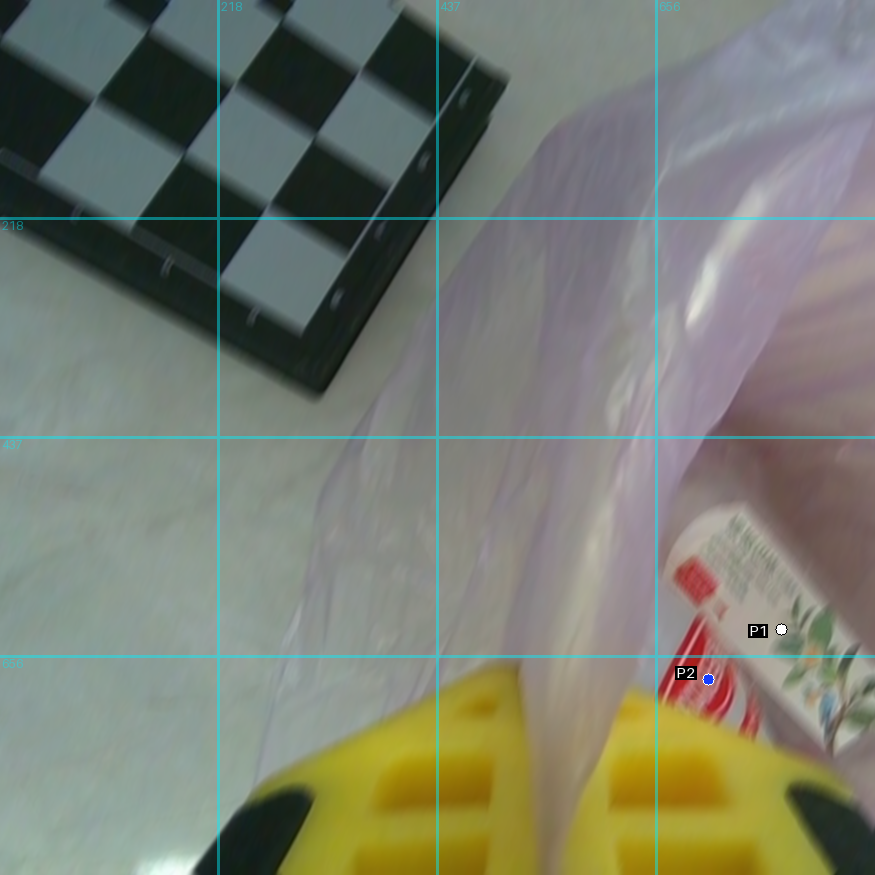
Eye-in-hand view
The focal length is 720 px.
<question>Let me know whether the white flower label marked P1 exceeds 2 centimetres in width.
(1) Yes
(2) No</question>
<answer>(1)</answer>
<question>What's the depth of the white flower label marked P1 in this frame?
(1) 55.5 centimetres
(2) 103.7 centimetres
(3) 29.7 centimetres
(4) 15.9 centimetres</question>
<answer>(3)</answer>
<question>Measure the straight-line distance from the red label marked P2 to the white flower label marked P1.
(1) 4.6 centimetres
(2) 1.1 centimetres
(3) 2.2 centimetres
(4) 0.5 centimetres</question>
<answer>(1)</answer>
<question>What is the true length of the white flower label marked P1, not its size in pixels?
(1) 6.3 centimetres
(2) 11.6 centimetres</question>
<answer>(2)</answer>
